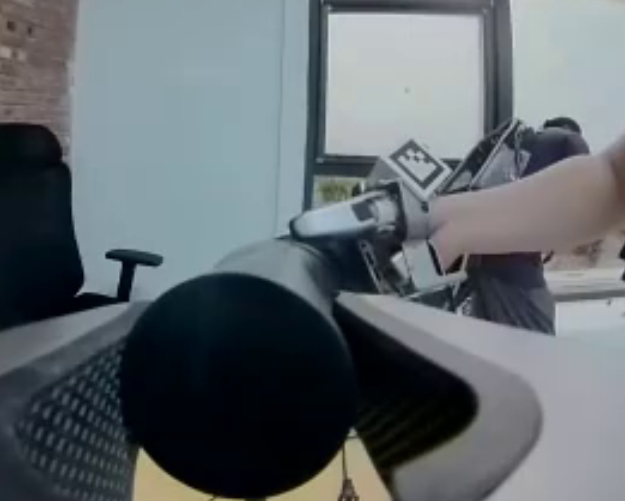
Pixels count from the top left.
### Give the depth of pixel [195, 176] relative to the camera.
The z-distance from the camera to pixel [195, 176] is 1.521 metres.

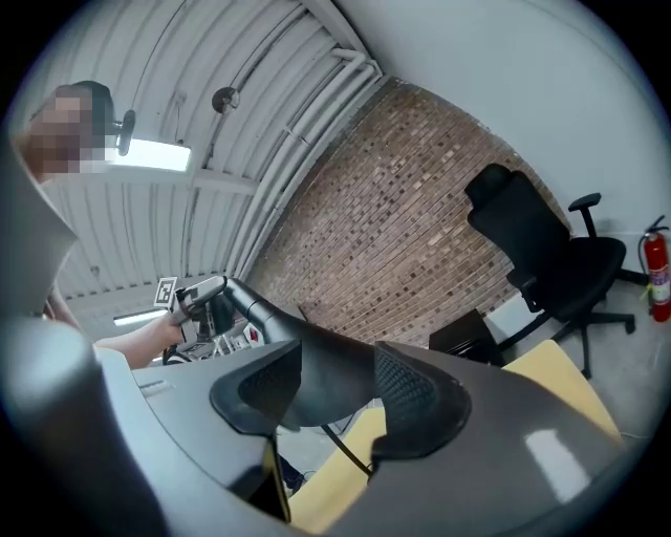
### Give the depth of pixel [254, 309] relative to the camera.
The z-distance from the camera to pixel [254, 309] is 0.221 metres.

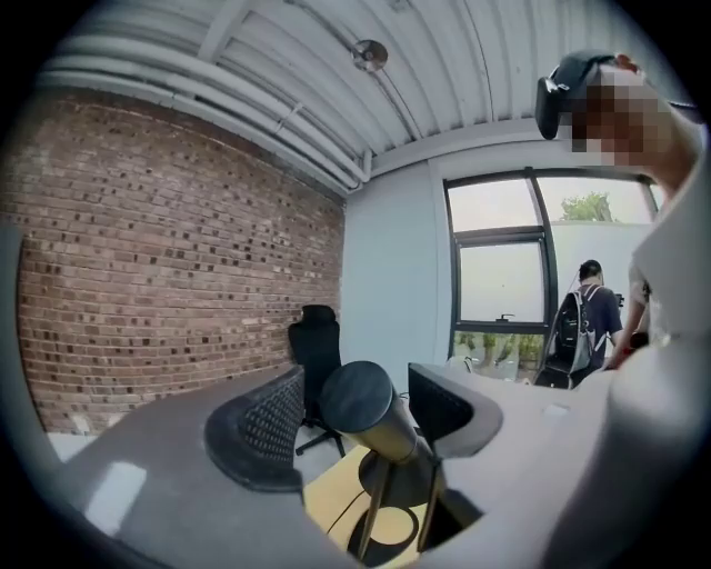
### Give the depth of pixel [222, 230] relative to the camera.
The z-distance from the camera to pixel [222, 230] is 0.940 metres.

